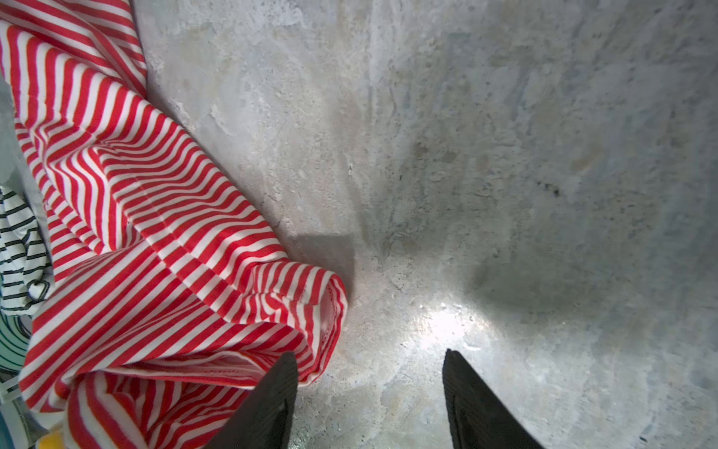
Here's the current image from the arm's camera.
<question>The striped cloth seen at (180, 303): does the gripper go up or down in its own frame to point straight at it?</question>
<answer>Down</answer>
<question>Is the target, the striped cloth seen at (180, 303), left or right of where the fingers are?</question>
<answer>Left</answer>
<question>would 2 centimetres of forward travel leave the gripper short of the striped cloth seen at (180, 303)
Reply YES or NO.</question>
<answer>YES</answer>
